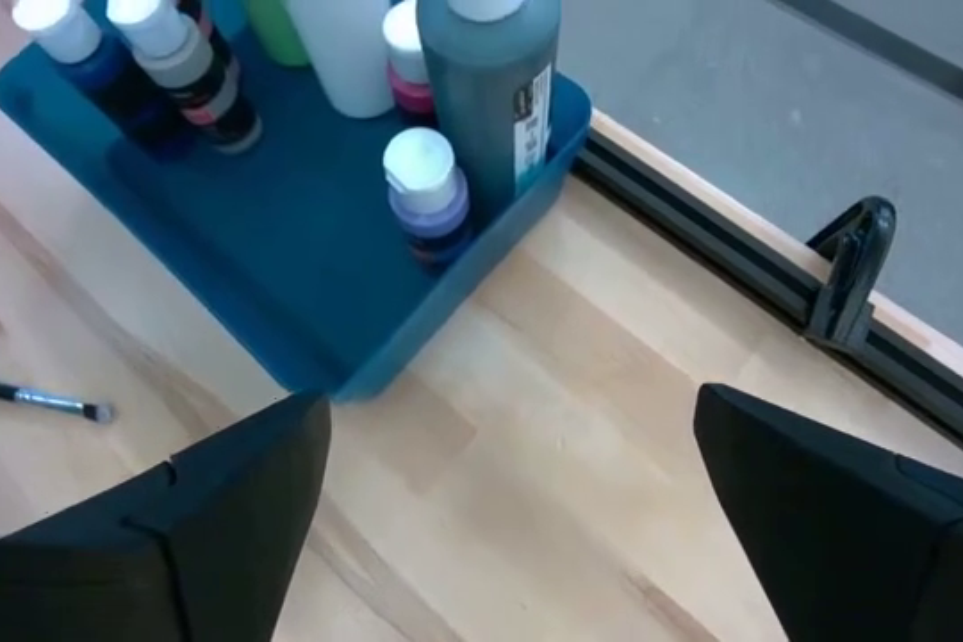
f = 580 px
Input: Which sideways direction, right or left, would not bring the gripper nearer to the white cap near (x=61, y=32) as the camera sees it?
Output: right
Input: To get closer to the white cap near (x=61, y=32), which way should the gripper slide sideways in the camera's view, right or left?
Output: left
